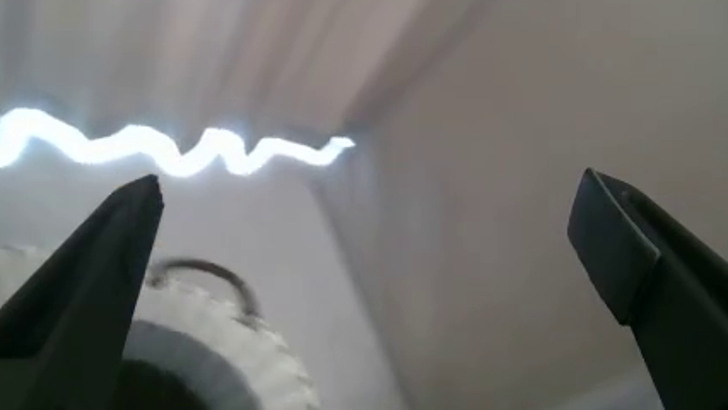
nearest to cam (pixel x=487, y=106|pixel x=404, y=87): pixel x=487, y=106
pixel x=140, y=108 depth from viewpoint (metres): 1.35
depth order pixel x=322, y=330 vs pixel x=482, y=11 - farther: pixel x=322, y=330
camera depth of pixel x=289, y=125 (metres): 1.60
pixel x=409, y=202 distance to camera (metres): 1.40
